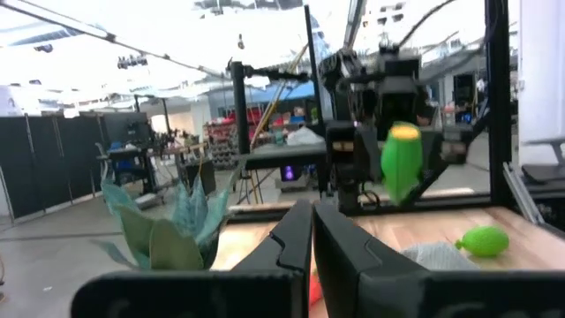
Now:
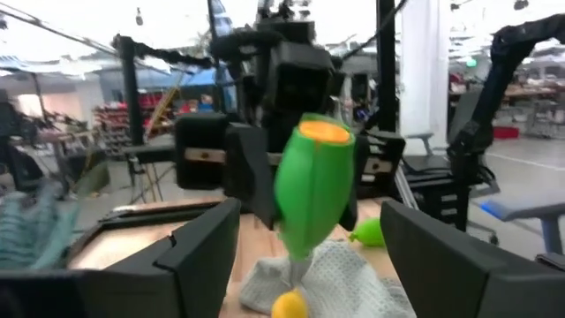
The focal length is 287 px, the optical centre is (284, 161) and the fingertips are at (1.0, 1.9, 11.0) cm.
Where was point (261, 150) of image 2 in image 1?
[374, 142]
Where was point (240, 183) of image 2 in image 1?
[362, 161]
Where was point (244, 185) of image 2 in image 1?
[364, 162]
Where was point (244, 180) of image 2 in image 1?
[365, 159]
